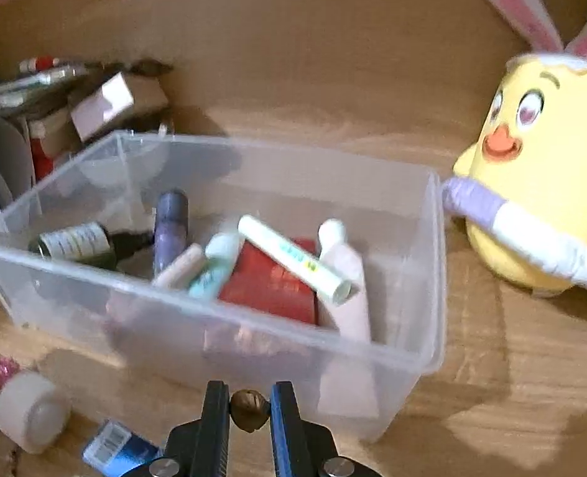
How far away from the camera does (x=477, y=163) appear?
0.260 m

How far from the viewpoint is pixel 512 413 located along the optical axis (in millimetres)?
178

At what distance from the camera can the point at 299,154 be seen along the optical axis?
0.263 m

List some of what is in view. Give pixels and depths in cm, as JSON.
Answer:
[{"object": "small brown nut-like bead", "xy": [249, 410], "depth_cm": 11.6}]

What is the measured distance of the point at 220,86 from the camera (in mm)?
362

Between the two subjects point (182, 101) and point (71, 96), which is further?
point (182, 101)

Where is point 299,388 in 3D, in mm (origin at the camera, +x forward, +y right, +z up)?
(154, 3, -63)

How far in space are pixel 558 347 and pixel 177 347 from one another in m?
0.247

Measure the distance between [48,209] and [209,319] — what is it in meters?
0.173

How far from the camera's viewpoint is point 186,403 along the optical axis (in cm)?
18.2

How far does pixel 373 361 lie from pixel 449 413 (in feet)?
0.308

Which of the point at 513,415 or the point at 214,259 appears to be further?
the point at 214,259

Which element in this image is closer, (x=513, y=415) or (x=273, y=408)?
(x=273, y=408)

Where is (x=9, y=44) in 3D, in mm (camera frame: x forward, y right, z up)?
(350, -345, 273)

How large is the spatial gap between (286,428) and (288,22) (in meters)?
0.334

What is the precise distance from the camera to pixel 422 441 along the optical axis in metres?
0.167

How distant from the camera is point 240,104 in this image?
1.214 feet

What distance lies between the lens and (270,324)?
0.439 feet
